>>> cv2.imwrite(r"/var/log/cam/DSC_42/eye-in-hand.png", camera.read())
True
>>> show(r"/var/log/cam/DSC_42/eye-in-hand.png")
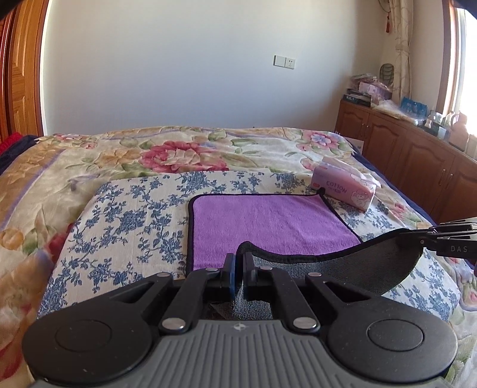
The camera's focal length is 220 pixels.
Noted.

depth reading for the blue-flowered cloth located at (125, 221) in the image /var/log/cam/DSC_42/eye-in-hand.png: 34.6 centimetres
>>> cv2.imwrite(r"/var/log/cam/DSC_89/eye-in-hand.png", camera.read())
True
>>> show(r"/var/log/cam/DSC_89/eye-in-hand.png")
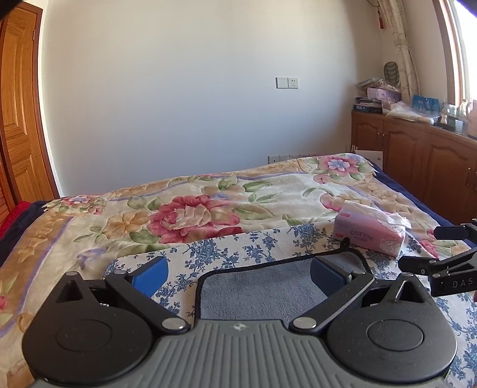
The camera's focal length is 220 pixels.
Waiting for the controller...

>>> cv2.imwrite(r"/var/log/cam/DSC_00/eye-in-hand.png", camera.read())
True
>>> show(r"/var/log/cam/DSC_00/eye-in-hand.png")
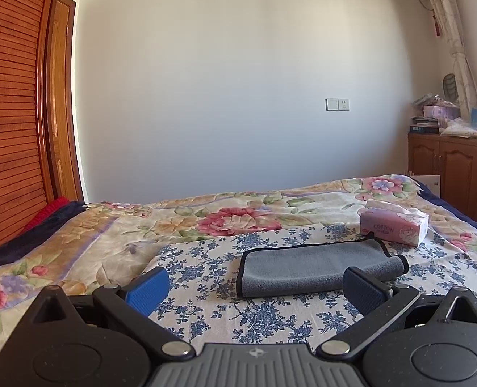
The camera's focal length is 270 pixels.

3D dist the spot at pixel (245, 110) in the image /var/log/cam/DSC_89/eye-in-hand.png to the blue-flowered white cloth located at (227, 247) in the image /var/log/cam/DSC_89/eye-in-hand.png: 129.7 centimetres
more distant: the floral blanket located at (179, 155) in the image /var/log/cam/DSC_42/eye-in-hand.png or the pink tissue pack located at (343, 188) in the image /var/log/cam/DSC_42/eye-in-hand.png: the floral blanket
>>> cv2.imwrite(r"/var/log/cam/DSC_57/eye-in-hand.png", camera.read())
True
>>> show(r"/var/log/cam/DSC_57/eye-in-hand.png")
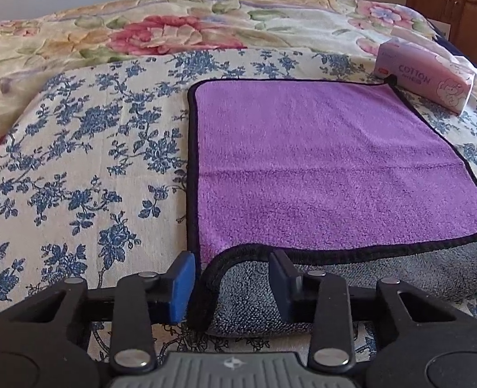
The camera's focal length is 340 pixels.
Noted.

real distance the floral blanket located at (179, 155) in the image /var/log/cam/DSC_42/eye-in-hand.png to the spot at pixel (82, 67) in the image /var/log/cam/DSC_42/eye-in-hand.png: 137.2 centimetres
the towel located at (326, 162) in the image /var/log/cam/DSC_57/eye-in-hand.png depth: 29.8 centimetres
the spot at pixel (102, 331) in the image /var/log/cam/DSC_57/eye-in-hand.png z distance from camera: 17.2 centimetres
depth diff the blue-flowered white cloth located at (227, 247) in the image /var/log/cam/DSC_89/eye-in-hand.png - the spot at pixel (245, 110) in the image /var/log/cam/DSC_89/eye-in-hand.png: -103.6 centimetres
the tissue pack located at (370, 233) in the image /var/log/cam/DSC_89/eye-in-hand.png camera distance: 38.8 centimetres
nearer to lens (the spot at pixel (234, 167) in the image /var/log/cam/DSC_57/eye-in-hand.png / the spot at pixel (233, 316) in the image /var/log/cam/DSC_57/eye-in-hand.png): the spot at pixel (233, 316) in the image /var/log/cam/DSC_57/eye-in-hand.png
